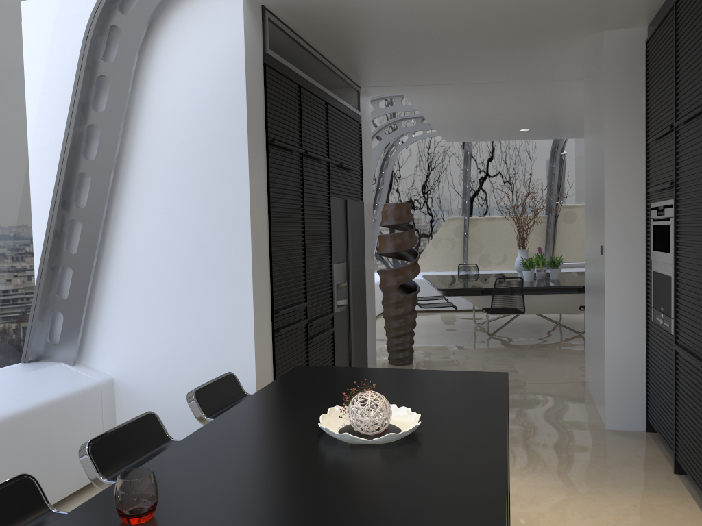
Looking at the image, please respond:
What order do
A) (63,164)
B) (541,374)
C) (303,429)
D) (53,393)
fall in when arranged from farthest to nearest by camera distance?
1. (541,374)
2. (63,164)
3. (53,393)
4. (303,429)

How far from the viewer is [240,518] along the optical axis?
1.39 m

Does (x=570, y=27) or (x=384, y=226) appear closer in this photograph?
(x=570, y=27)

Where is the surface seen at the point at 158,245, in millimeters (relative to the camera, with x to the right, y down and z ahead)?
(-1168, -106, 3693)

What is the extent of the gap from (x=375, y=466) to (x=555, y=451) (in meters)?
2.82

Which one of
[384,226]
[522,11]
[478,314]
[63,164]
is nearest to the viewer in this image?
[63,164]

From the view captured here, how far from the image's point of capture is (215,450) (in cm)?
184

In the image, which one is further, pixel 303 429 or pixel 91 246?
pixel 91 246

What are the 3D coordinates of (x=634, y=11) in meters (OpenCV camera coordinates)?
(1.86, -1.65, 3.98)

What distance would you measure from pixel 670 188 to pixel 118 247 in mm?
3421

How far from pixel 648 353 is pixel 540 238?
7175mm

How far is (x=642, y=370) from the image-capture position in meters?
4.42

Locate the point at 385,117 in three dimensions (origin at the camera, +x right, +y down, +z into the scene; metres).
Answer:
(0.51, -2.16, 9.00)

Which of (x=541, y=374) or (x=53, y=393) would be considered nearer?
(x=53, y=393)

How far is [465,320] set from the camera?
10131mm

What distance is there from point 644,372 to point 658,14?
2.46 metres

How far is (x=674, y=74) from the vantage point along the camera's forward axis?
3545mm

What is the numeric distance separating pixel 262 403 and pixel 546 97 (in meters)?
5.38

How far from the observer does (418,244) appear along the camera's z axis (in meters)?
11.5

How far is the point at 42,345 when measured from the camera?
386 centimetres

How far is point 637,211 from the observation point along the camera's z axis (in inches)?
172

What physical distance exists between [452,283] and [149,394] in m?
5.49

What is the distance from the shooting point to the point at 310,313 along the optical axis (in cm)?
446
